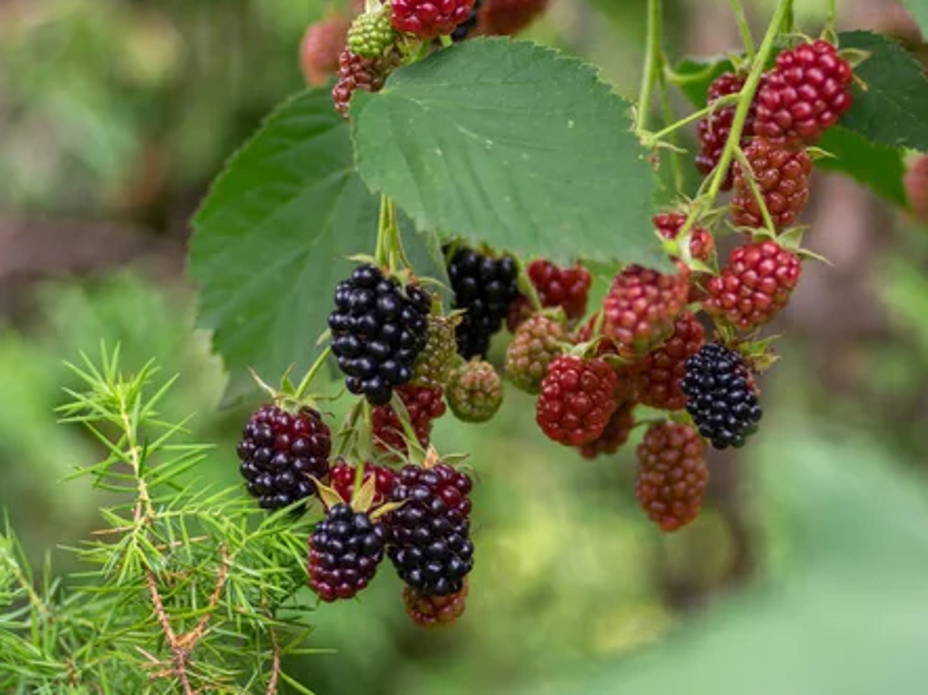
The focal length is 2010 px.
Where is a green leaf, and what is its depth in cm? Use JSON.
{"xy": [512, 151], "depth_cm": 34.1}
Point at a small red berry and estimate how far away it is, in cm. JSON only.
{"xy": [671, 476], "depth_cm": 37.8}
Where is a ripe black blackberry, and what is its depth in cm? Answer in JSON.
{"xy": [378, 331], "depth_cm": 34.1}
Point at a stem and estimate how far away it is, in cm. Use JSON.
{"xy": [650, 36], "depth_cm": 38.3}
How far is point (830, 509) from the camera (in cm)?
22.6
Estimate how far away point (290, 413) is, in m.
0.36
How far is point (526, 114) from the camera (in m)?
0.35
